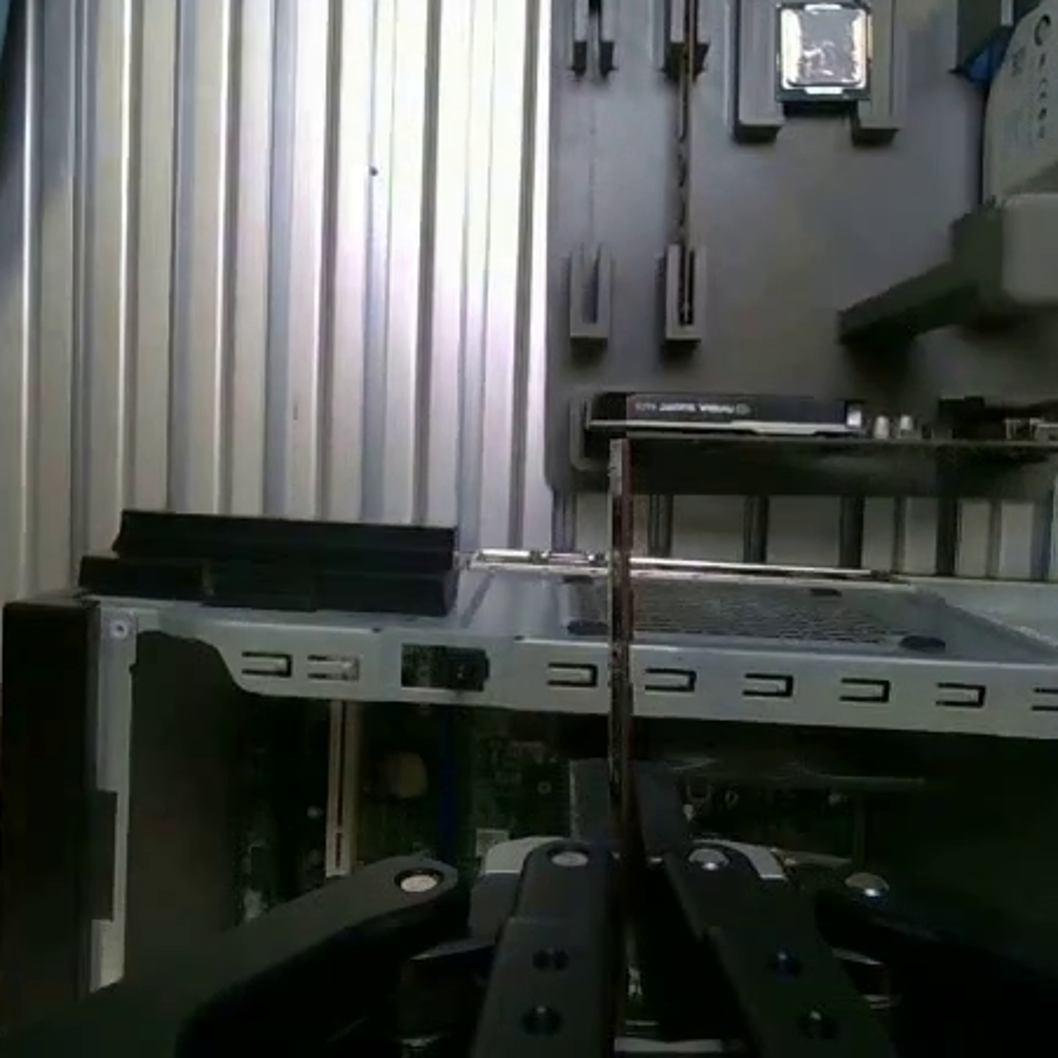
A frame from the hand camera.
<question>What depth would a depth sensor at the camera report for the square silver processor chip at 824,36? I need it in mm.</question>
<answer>Close to 349 mm.</answer>
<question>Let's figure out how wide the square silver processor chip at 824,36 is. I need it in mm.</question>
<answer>Somewhere near 33 mm.</answer>
